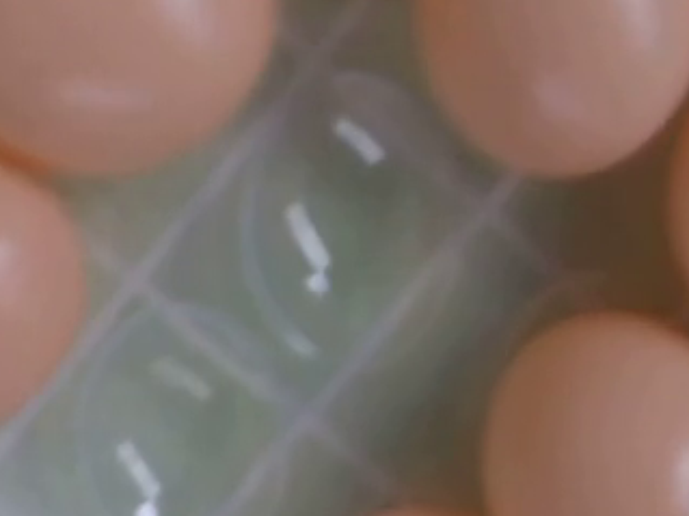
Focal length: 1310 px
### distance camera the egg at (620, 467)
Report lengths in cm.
20.0 cm

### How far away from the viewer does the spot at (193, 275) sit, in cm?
23.2 cm

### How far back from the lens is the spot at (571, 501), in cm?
20.2 cm

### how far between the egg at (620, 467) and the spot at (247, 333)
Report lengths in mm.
71 mm

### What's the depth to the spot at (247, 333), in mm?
233 mm

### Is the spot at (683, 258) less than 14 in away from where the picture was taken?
yes

